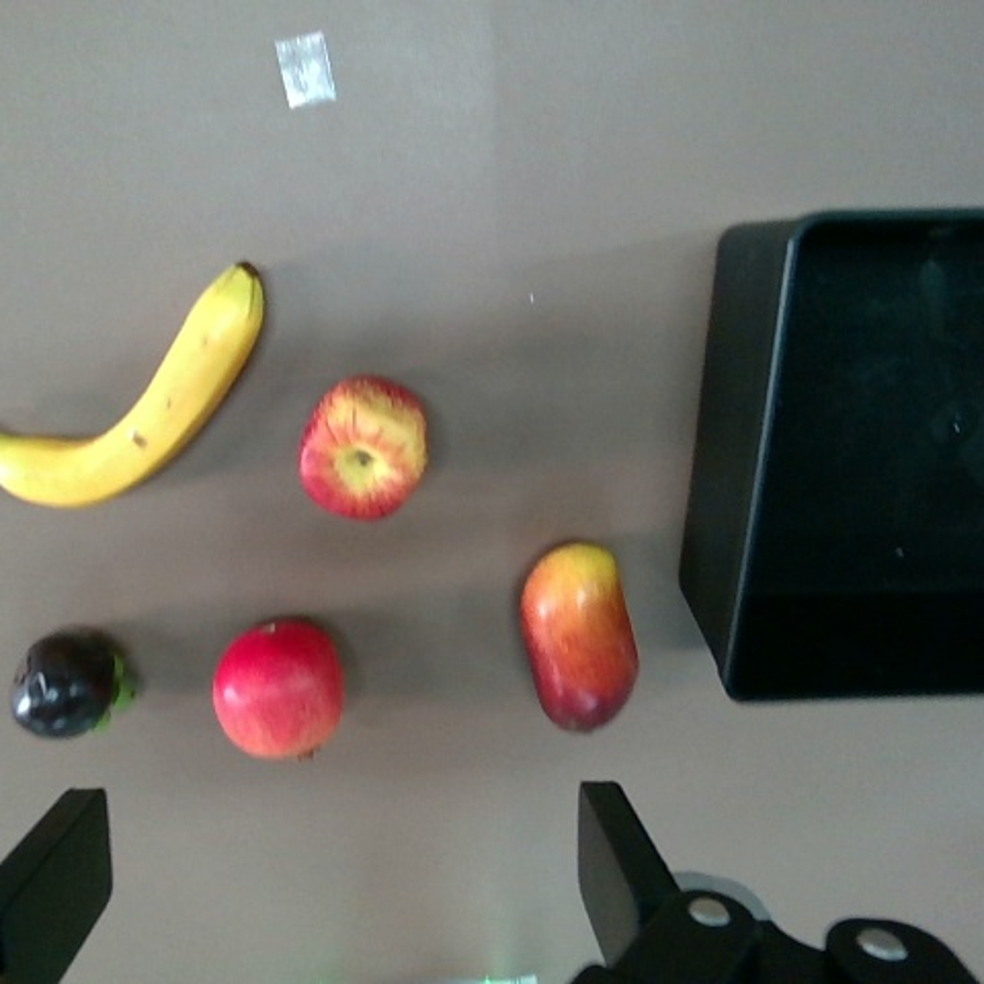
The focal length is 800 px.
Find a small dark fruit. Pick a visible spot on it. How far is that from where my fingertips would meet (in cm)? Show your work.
Where the fingertips would meet: pixel (350, 801), depth ≈ 16.4 cm
Small dark fruit: pixel (68, 683), depth ≈ 46.6 cm
Ahead = object depth − fingertip depth = 46.6 − 16.4 = 30.2 cm
Right of the fingertips ≈ -18.5 cm
Down from the fingertips ≈ 4.6 cm
Total distance = √(ahead² + right² + down²) = √(30.2² + (-18.5)² + 4.6²) = 35.7 cm
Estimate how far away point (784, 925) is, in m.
0.603
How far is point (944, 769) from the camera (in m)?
0.550
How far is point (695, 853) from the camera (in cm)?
57.7
